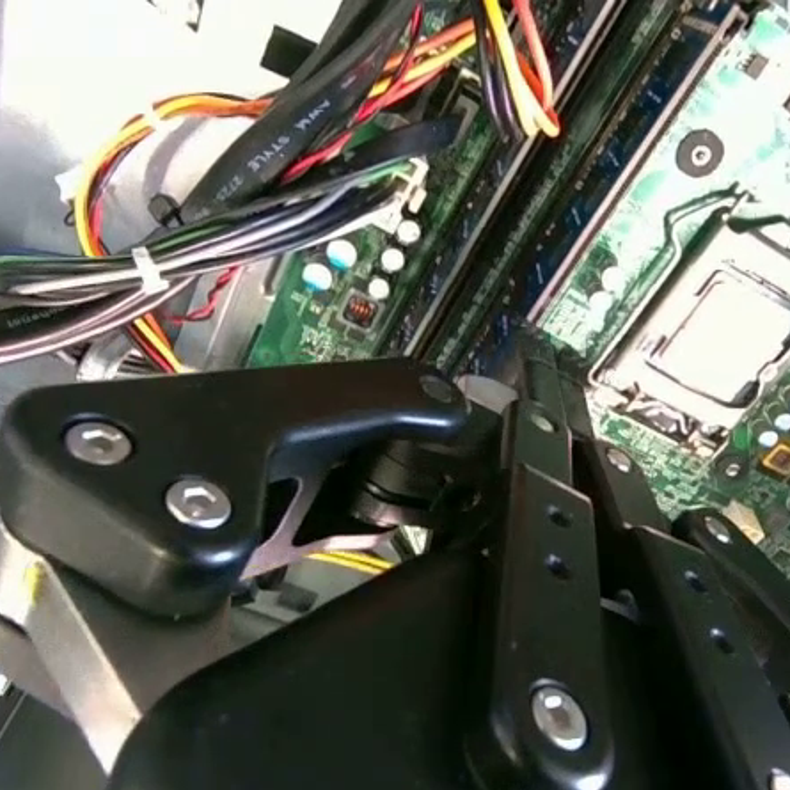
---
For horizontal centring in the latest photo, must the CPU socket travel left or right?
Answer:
left
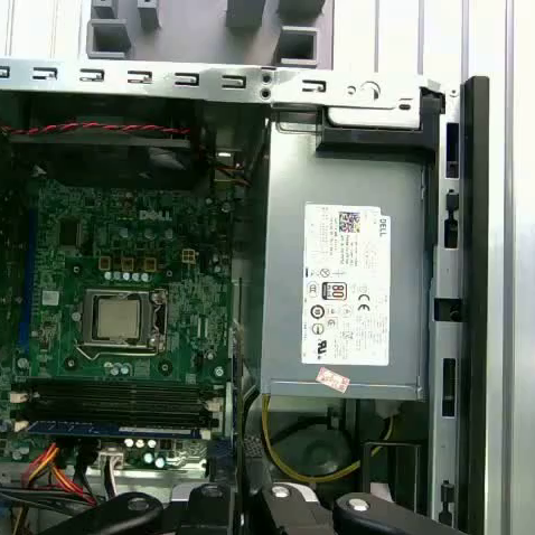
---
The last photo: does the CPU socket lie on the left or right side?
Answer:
left
